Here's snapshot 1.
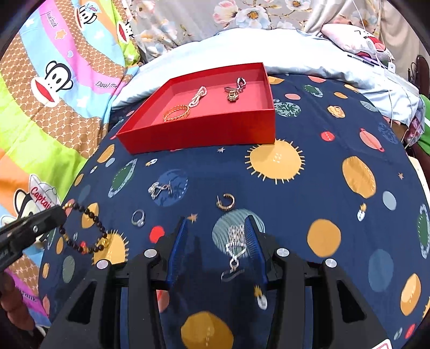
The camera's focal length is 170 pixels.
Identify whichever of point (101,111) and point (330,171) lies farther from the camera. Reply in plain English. Ranking point (101,111) and point (330,171) by depth, the farther comes out as point (101,111).
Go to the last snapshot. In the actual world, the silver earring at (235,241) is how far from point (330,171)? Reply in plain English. The vector from the silver earring at (235,241) to point (330,171) has a length of 13.1 centimeters.
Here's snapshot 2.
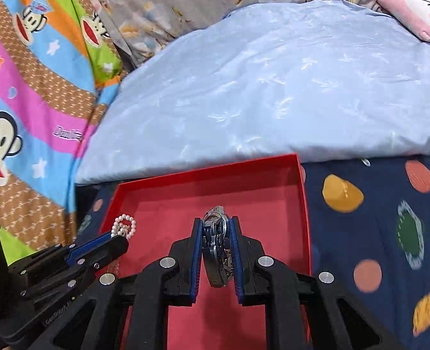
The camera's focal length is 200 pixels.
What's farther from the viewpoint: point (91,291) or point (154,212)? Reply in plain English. Measured from the camera, the farther of point (91,291) and point (154,212) is point (154,212).
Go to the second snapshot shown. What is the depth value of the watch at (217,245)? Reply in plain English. The range from the camera to the watch at (217,245) is 11.5 centimeters.
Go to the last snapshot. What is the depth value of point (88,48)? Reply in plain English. Point (88,48) sits 59.6 centimeters from the camera.
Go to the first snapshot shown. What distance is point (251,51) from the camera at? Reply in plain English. The camera is separated from point (251,51) by 46.0 centimeters.
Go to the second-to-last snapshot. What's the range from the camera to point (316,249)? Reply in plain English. The camera sees point (316,249) at a depth of 11.7 centimeters.
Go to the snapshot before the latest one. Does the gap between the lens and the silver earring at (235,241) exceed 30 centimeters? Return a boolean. False
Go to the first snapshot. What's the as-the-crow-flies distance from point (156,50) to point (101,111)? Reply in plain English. A straight line from point (156,50) to point (101,111) would be 87.2 centimeters long.
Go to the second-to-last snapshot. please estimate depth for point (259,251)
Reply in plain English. The z-distance from the camera to point (259,251) is 8.1 centimeters.
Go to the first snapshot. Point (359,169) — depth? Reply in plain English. The z-distance from the camera to point (359,169) is 14.5 centimeters.
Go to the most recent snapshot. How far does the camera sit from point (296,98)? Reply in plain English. By my estimate, point (296,98) is 24.7 centimeters from the camera.
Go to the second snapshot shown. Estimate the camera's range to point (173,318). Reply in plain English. By my estimate, point (173,318) is 16.6 centimeters from the camera.
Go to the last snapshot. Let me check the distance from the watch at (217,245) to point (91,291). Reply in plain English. The vector from the watch at (217,245) to point (91,291) has a length of 7.8 centimeters.
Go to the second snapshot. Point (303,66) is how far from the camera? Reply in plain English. Point (303,66) appears at a camera distance of 29.6 centimeters.
